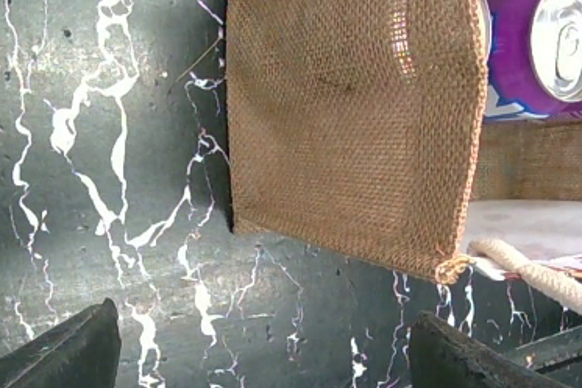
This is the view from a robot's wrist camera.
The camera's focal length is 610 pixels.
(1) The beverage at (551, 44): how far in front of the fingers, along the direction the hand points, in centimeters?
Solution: Counting only the direction the gripper points, the beverage at (551, 44) is ahead of the jaw tips by 15.8 cm.
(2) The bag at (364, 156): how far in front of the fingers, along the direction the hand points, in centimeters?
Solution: Counting only the direction the gripper points, the bag at (364, 156) is ahead of the jaw tips by 9.7 cm.
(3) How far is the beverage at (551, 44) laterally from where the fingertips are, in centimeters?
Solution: With respect to the gripper tips, the lateral displacement of the beverage at (551, 44) is 12.5 cm right.
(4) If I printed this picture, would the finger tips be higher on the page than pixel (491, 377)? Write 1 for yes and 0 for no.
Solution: 1.
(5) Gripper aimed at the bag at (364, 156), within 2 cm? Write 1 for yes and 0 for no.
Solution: 0
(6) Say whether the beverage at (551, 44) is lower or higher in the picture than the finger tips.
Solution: In the picture, the beverage at (551, 44) appears higher than the finger tips.
